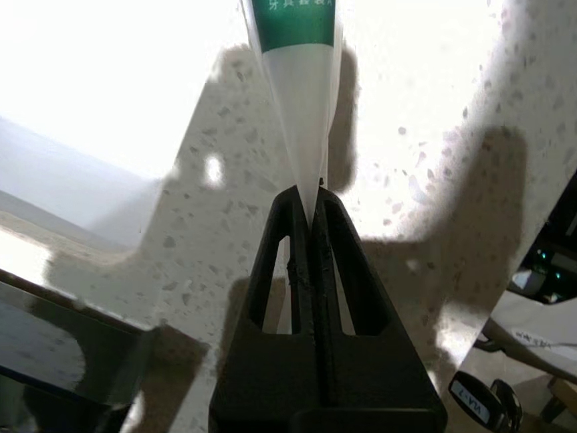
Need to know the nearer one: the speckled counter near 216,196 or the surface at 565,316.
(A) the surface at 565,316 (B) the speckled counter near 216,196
B
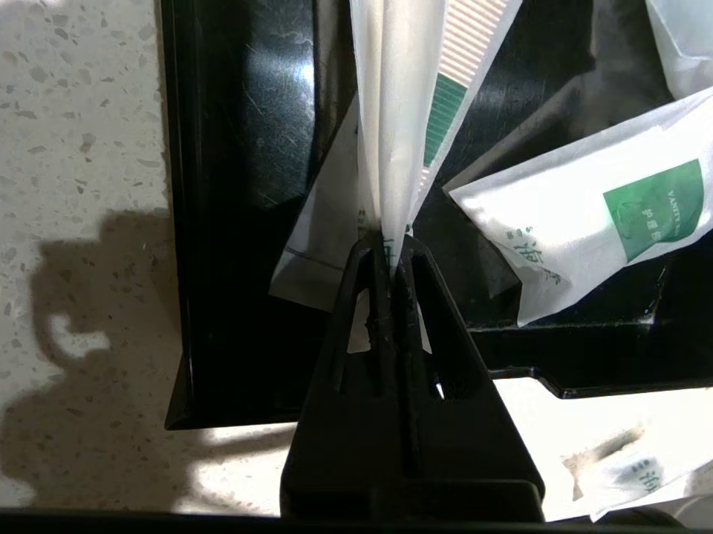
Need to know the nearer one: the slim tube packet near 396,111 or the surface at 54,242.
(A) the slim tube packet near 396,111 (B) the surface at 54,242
A
